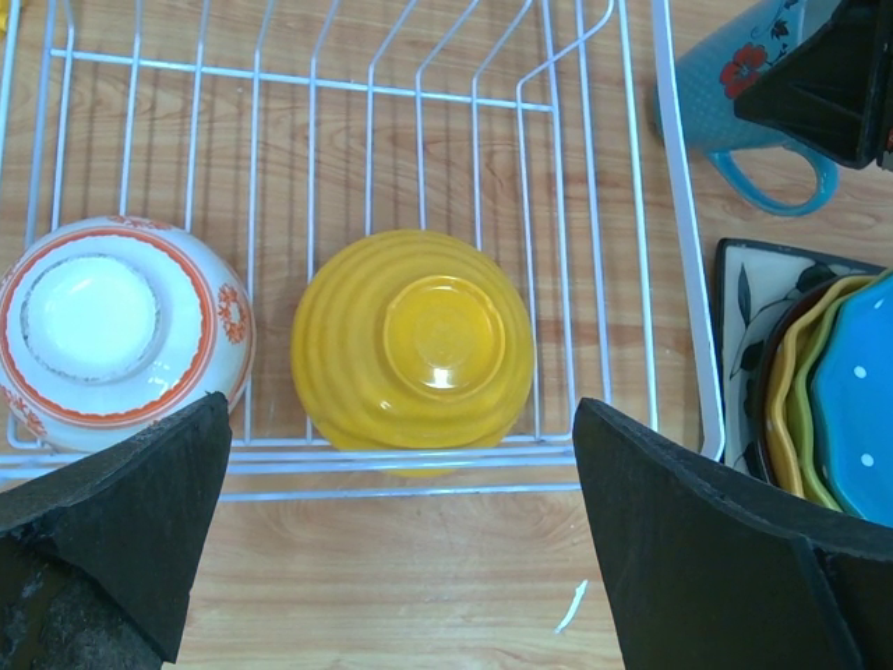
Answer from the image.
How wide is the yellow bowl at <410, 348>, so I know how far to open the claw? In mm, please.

roughly 116mm

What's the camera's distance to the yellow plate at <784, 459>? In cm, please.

roughly 32.3cm

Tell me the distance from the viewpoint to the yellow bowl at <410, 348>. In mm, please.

roughly 258mm

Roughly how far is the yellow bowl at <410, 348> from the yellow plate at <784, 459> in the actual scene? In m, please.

roughly 0.221m

